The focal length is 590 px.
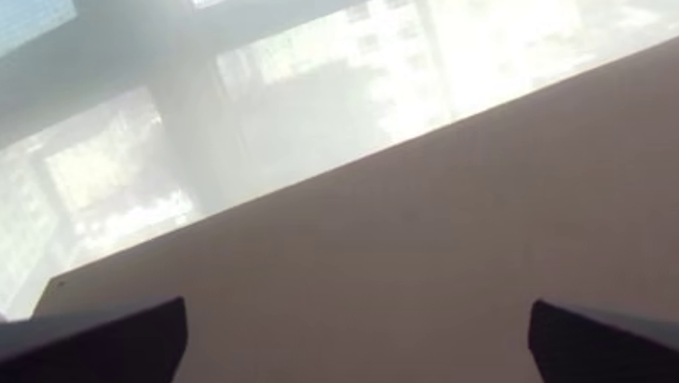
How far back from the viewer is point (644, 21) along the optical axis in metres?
0.74

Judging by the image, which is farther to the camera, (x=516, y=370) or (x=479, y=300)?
(x=479, y=300)

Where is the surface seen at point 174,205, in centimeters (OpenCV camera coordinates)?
(-20.8, 1.8, 72.1)

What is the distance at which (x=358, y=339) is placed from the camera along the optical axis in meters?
0.30

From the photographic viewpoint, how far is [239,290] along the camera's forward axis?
1.259 ft

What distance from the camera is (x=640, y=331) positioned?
7.1cm

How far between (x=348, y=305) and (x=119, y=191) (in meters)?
0.47

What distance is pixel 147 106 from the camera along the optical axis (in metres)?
0.68

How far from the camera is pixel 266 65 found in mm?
689

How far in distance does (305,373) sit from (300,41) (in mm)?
483

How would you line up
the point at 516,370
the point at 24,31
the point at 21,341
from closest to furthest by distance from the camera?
the point at 21,341 → the point at 516,370 → the point at 24,31

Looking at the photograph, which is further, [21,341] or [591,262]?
[591,262]

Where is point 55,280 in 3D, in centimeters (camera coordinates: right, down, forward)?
(-26.4, 8.4, 49.8)

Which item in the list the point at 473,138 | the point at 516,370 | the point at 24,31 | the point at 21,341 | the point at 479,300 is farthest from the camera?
the point at 24,31

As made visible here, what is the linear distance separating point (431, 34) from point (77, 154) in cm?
46.7

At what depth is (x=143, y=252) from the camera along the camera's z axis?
1.606 feet

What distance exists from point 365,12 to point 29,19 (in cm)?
41.1

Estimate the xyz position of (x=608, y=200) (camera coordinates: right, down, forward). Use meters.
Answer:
(0.163, 0.006, 0.332)

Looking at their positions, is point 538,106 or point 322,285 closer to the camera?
point 322,285

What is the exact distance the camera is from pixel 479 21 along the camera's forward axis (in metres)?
0.71

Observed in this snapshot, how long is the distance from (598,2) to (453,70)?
9.25 inches

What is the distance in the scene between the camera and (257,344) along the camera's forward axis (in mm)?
321

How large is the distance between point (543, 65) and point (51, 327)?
754mm
